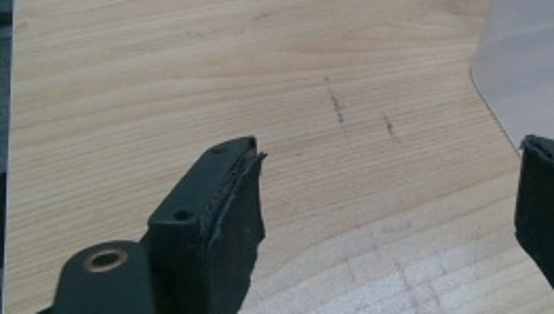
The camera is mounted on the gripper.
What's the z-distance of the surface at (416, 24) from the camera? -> about 0.244 m
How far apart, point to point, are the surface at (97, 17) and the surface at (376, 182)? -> about 0.181 m
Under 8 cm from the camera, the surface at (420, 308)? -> no
